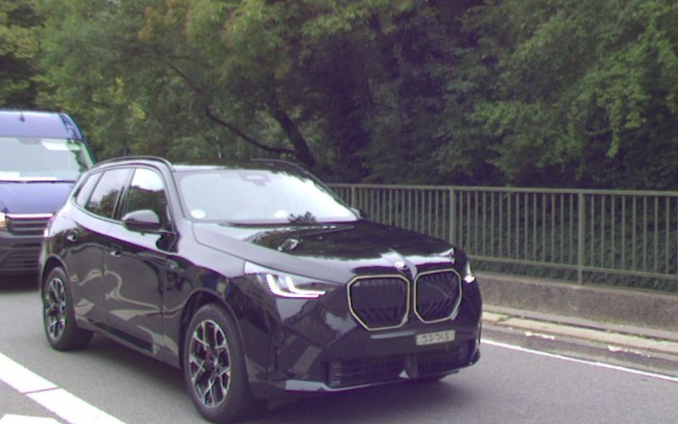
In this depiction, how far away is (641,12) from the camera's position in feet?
42.5

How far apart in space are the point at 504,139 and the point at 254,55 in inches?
204

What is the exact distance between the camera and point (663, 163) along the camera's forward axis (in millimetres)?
14169

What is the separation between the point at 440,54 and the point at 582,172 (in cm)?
420

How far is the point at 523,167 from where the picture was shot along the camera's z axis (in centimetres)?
1572

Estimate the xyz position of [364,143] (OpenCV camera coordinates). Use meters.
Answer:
(0.78, -1.85, 22.99)

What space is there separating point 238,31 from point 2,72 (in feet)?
91.1

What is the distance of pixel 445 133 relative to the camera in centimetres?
1750

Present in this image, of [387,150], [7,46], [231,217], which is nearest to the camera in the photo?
[231,217]

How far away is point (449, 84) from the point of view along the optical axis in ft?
55.4

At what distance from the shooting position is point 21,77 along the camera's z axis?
37258mm

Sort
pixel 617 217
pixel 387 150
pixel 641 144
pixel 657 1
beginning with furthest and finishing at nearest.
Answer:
pixel 387 150, pixel 617 217, pixel 641 144, pixel 657 1

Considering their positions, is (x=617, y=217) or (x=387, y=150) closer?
(x=617, y=217)

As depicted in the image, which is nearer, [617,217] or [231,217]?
[231,217]

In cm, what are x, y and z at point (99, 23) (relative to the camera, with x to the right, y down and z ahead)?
(-649, -503, 2298)

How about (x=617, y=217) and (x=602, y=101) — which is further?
(x=617, y=217)

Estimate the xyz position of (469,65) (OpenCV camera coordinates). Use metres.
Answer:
(2.73, -2.93, 16.82)

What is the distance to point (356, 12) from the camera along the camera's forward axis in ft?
46.2

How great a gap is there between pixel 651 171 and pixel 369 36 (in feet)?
26.6

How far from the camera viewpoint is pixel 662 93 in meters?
13.9

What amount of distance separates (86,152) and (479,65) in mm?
7915

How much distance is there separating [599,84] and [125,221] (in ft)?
31.6

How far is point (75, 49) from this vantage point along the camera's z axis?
74.7ft
